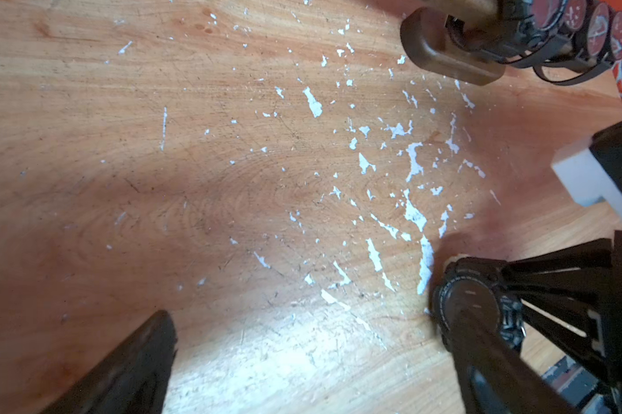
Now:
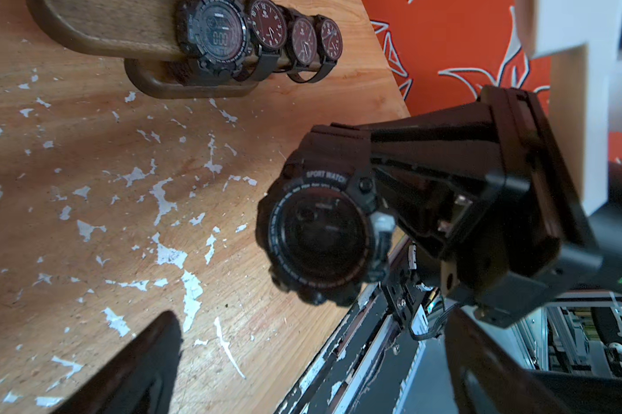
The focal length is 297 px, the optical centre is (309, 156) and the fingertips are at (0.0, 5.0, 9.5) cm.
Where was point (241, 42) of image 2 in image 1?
[557, 13]
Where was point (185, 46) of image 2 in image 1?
[511, 5]
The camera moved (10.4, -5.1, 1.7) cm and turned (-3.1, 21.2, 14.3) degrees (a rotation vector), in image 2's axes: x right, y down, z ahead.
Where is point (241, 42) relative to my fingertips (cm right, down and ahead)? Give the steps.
Same point in image 1: (557, 13)
Lens distortion: small
Corrected for the turn = (557, 13) rotated by (3.1, -21.2, -14.3) degrees = (379, -16)
Shift in x = 379 - 241 = 138 px
Pixels from centre = 379 - 309 = 70 px
Depth = (focal length * move right - pixels from centre * move ahead) / shift = (297 * 10.4 - 70 * 1.7) / 138 = (3088.8 - 119) / 138 = 2969.8 / 138 = 21.5 cm
Right of the camera ≈ -4.9 cm
Down from the camera ≈ -7.7 cm
Offset = (right, down, depth) - fingertips = (-4.9, -7.7, 21.5) - (0.0, 5.0, 9.5) = (-4.9, -12.7, 12.0) cm
Between the fingers? no
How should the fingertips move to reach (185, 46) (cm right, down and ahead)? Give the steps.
Same point in image 1: (511, 5)
Lens distortion: small
Corrected for the turn = (511, 5) rotated by (3.1, -21.2, -14.3) degrees = (344, -22)
Shift in x = 344 - 185 = 159 px
Pixels from centre = 344 - 309 = 35 px
Depth = (focal length * move right - pixels from centre * move ahead) / shift = (297 * 10.4 - 35 * 1.7) / 159 = (3088.8 - 59.5) / 159 = 3029.3 / 159 = 19.1 cm
Right of the camera ≈ -8.0 cm
Down from the camera ≈ -6.7 cm
Offset = (right, down, depth) - fingertips = (-8.0, -6.7, 19.1) - (0.0, 5.0, 9.5) = (-8.0, -11.7, 9.6) cm
Between the fingers? no
